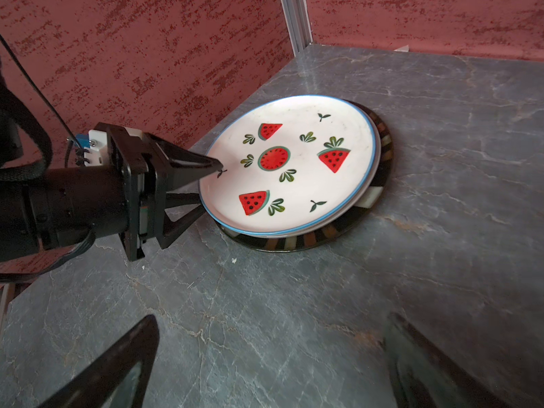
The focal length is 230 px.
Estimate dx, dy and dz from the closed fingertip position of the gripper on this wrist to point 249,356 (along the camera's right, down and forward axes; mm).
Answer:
(-17, 75, 104)

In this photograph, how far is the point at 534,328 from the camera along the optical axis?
153 mm

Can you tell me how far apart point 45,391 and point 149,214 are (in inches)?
9.53

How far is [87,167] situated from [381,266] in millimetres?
255

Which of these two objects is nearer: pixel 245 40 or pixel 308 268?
pixel 308 268

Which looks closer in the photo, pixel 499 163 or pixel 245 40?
pixel 499 163

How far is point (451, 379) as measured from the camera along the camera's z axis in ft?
0.21

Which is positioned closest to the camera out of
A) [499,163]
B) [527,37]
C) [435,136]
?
[499,163]

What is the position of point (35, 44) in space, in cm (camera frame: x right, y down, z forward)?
(-31.3, -19.8, 29.0)

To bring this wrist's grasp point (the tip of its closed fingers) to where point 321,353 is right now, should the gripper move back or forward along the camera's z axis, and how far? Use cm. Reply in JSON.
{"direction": "forward", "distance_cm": 8.9}

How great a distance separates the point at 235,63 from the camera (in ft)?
1.53

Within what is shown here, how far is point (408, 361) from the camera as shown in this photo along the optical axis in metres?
0.08

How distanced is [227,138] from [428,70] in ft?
0.96

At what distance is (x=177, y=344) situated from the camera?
0.748 feet

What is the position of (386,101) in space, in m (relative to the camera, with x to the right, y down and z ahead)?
(0.156, -0.132, 0.314)

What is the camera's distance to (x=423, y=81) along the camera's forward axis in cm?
31.0

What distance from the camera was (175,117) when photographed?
44.2cm

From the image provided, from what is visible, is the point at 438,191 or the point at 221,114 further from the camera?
the point at 221,114

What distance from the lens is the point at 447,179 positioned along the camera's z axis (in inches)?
8.91

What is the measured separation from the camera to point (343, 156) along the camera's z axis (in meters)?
0.25

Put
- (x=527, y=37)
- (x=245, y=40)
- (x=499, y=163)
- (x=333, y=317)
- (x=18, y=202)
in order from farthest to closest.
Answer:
(x=245, y=40) → (x=527, y=37) → (x=499, y=163) → (x=333, y=317) → (x=18, y=202)

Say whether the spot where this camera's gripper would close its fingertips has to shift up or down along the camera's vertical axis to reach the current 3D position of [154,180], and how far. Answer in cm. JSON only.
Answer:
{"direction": "up", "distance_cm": 6.6}

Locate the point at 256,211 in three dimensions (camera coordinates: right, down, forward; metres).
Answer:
(-0.017, 0.007, 0.243)

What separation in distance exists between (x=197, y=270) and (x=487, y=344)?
0.841 feet

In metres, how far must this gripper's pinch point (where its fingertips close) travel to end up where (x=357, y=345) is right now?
0.12

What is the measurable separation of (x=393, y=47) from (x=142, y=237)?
1.570ft

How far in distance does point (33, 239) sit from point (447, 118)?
39.4 cm
